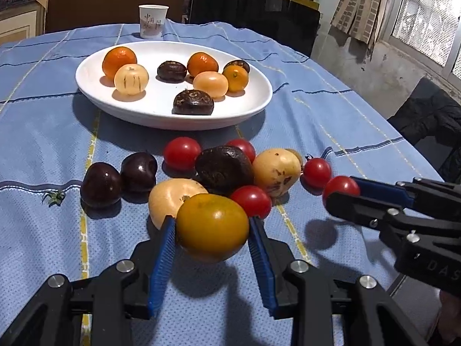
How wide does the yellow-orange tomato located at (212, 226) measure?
~37 millimetres
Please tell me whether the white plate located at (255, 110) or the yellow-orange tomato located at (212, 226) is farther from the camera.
the white plate
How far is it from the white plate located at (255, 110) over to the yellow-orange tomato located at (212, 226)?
~156 millimetres
